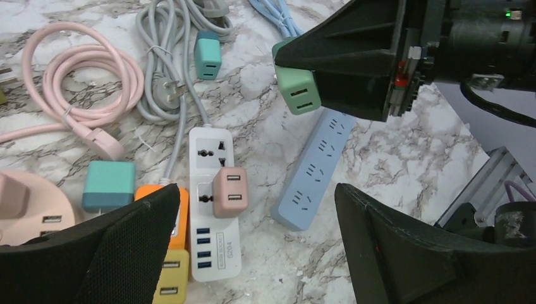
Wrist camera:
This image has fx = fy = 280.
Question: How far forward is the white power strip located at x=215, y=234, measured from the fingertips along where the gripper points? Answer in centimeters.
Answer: 3.2 centimeters

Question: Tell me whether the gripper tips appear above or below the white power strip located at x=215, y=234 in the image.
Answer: Above

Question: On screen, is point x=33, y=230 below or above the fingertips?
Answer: Below

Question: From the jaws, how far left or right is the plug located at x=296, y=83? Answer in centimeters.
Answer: Right 2.7 centimeters

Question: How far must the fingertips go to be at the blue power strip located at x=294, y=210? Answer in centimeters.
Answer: 17.6 centimeters

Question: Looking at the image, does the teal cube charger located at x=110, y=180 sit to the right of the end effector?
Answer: No

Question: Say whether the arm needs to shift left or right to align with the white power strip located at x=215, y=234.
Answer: Left

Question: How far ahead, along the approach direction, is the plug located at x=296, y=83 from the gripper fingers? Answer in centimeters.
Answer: 8.3 centimeters

